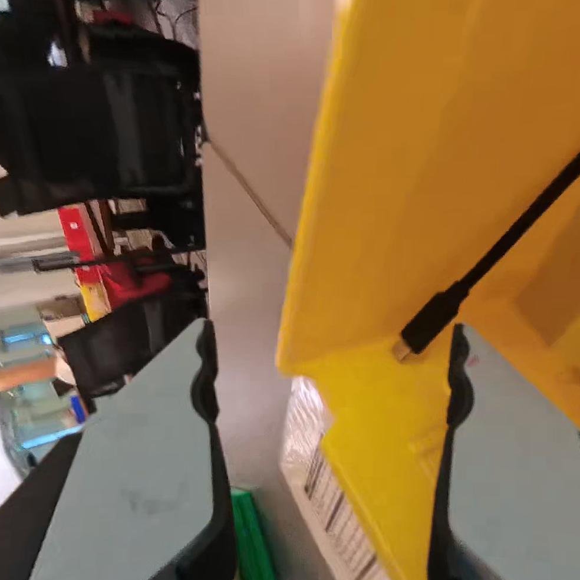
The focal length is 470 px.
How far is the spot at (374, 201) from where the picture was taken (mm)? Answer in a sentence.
The range from the camera to the spot at (374, 201) is 125 millimetres.
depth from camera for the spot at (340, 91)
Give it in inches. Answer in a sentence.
The spot at (340, 91) lies at roughly 4.0 inches from the camera.
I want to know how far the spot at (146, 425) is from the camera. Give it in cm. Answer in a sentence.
The range from the camera to the spot at (146, 425) is 9.1 centimetres.
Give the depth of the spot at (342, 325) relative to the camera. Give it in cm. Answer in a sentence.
The camera is separated from the spot at (342, 325) by 15.7 centimetres.
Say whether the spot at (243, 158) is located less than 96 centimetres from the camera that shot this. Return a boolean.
True
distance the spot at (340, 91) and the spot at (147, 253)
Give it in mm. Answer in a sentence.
The spot at (340, 91) and the spot at (147, 253) sit about 2398 millimetres from each other.
